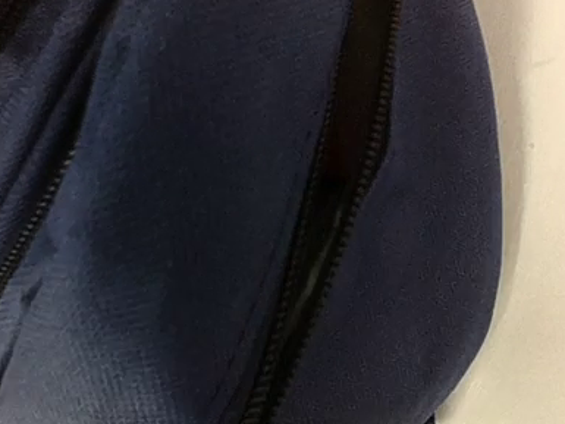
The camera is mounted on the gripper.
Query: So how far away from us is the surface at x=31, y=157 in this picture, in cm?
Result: 8.6cm
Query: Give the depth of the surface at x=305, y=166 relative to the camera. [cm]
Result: 8.3cm
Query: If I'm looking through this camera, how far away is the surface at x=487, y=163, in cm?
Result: 11.3cm
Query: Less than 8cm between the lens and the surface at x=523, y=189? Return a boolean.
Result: False
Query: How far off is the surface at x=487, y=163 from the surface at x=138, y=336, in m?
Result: 0.086m
